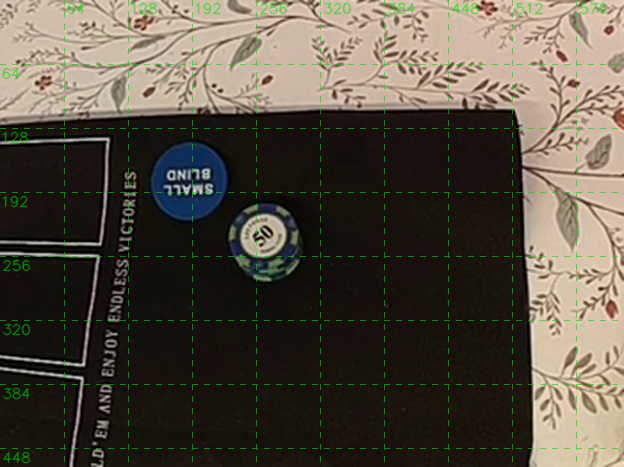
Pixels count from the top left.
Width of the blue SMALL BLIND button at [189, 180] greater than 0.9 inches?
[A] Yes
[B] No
[A]
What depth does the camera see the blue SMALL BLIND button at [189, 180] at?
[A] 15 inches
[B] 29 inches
[A]
